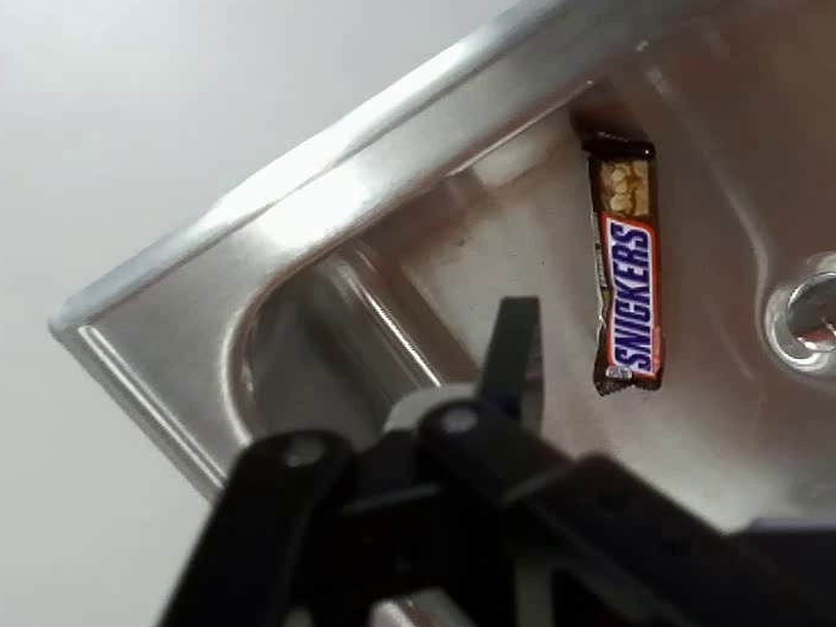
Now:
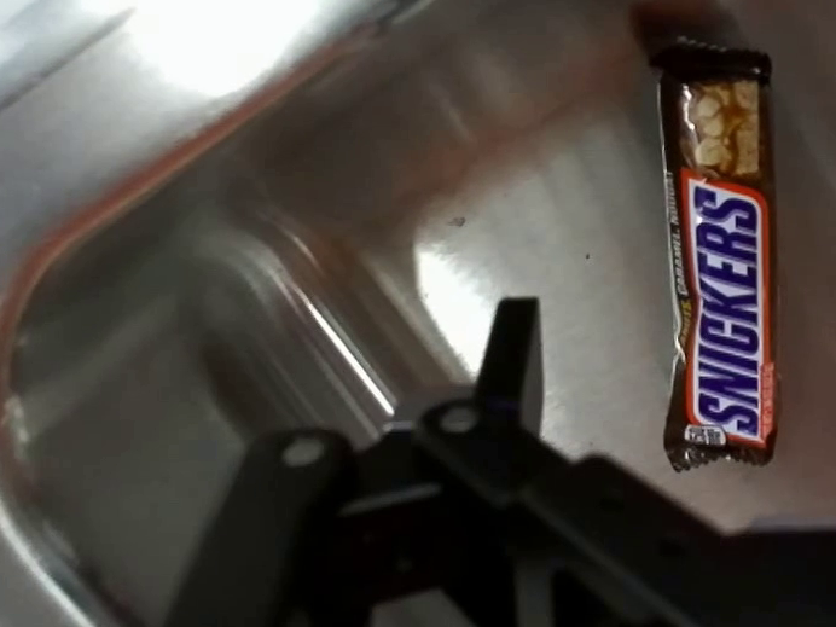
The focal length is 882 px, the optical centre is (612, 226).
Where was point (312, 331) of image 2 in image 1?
[371, 316]
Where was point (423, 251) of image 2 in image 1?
[437, 261]
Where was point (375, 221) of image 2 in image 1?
[407, 245]
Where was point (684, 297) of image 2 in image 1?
[604, 288]
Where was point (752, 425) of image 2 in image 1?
[647, 365]
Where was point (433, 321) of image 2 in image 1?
[444, 304]
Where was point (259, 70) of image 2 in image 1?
[393, 194]
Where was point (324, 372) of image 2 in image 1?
[379, 342]
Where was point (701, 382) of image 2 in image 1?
[615, 340]
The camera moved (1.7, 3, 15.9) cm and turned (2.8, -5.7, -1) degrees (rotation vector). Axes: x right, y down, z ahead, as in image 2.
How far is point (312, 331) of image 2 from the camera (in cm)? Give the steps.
Same point in image 1: (371, 316)
Lens distortion: small
Without the rotation = (371, 316) rotated by (-2.8, 5.7, 1) degrees = (460, 354)
Parallax in x = 460 - 312 = 148 px
Pixels from centre = 460 - 612 = -152 px
Depth = (focal length × move right - pixels from centre × move ahead) / parallax = (882 × 1.7 - (-152) × 15.9) / 148 = (1499.4 - (-2416.8)) / 148 = 3916.2 / 148 = 26.5 cm
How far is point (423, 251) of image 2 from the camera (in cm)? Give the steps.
Same point in image 1: (437, 261)
Lens distortion: small
Without the rotation = (437, 261) rotated by (-2.8, 5.7, 1) degrees = (525, 301)
Parallax in x = 525 - 423 = 102 px
Pixels from centre = 525 - 612 = -87 px
Depth = (focal length × move right - pixels from centre × move ahead) / parallax = (882 × 1.7 - (-87) × 15.9) / 102 = (1499.4 - (-1383.3)) / 102 = 2882.7 / 102 = 28.3 cm
